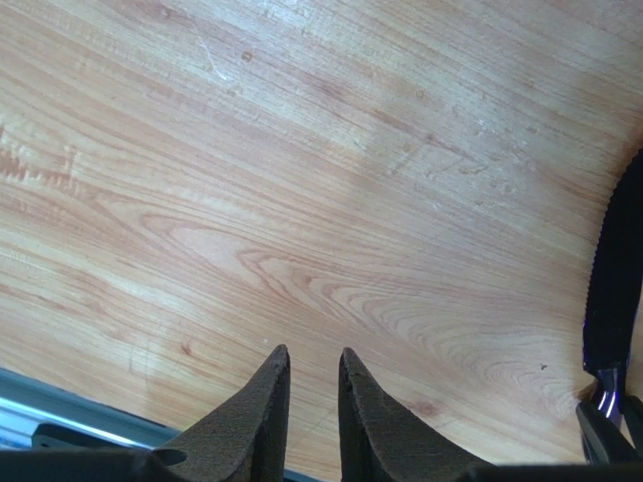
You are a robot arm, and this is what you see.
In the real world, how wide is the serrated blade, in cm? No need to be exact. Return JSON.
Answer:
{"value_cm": 2}
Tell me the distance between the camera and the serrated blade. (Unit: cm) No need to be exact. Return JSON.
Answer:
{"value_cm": 19}
